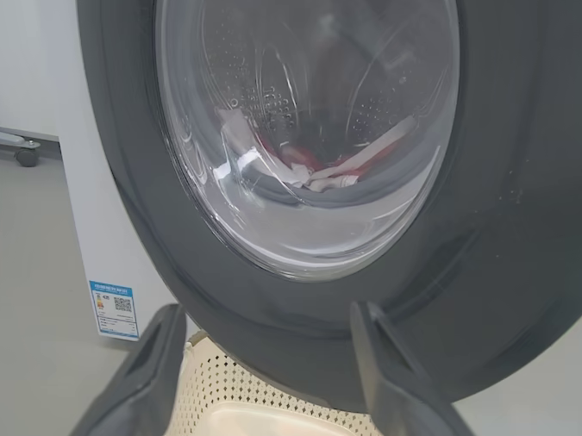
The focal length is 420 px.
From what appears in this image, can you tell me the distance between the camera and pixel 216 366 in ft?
1.672

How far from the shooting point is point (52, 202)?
0.926 meters

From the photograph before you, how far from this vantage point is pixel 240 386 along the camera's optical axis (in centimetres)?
52.9

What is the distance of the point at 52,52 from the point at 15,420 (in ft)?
1.426

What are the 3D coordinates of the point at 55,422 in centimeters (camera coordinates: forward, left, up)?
(48.9, 29.2, -25.5)

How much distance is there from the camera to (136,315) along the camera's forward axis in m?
0.561

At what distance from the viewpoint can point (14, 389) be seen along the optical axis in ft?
1.703

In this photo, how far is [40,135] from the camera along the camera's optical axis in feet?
3.446

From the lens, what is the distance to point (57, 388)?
53.3 cm

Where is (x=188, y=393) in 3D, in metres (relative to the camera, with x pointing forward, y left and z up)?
(0.466, 0.117, -0.202)

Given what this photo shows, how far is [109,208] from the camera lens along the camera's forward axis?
48.2 cm

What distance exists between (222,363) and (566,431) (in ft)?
1.668

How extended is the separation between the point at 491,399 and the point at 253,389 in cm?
36.6

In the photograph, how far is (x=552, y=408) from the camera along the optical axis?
0.643m

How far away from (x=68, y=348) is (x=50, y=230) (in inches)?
13.56

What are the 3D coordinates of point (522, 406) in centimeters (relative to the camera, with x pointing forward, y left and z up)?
(63.8, -34.7, -28.3)
